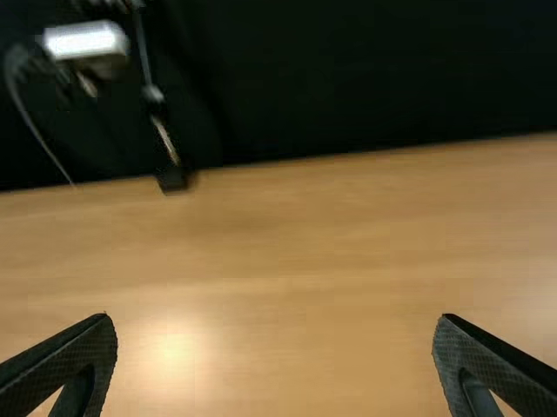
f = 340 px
Input: what's the real distance point (265, 129) to point (355, 252)
Output: 11.1 in
Input: What's the distance to point (216, 404) from the camera position?
Output: 14.0 in
Input: Report the depth value at point (467, 268).
Output: 16.5 in
Input: Tell me: point (211, 42) or point (265, 129), which is nearer the camera?
Output: Point (211, 42)
Input: Estimate the distance from the camera to point (193, 259).
Output: 19.3 in
Input: how far apart point (216, 404) and point (467, 268)
Output: 13.3 in
Input: Hey, which is nearer the camera, point (355, 371) or point (355, 252)?
Output: Point (355, 371)
